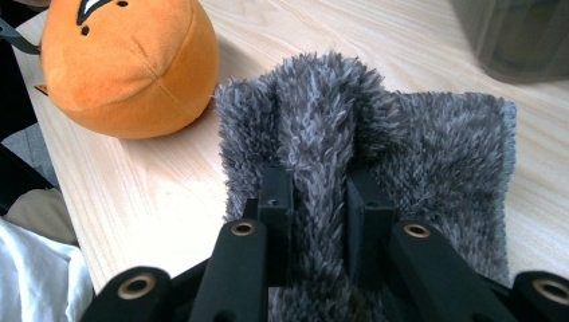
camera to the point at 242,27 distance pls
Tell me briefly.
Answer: In camera coordinates, the point at 242,27 has a depth of 300 mm.
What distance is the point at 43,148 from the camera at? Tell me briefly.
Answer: The range from the camera to the point at 43,148 is 1439 mm.
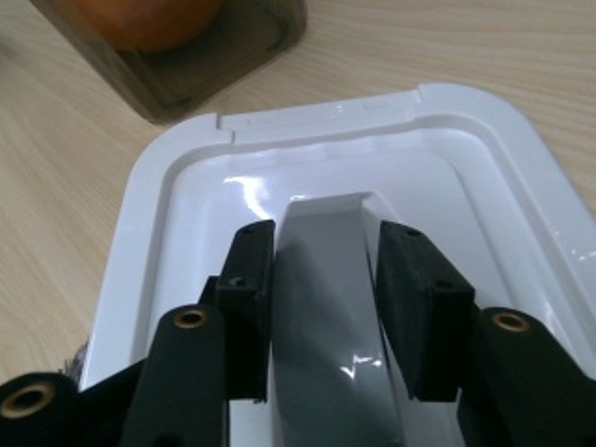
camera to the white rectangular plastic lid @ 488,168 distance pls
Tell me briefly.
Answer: In camera coordinates, the white rectangular plastic lid @ 488,168 has a depth of 163 mm.
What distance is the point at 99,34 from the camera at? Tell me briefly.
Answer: The range from the camera to the point at 99,34 is 194 mm.
